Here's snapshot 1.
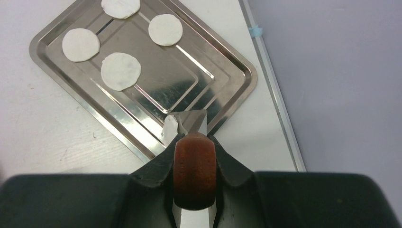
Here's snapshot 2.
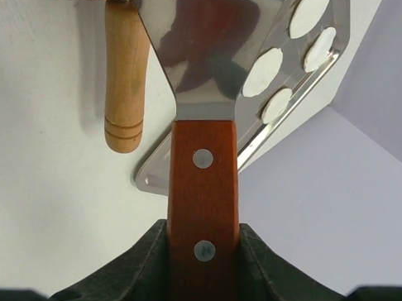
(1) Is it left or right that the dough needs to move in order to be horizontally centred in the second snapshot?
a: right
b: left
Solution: b
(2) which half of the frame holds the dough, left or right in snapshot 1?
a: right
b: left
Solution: b
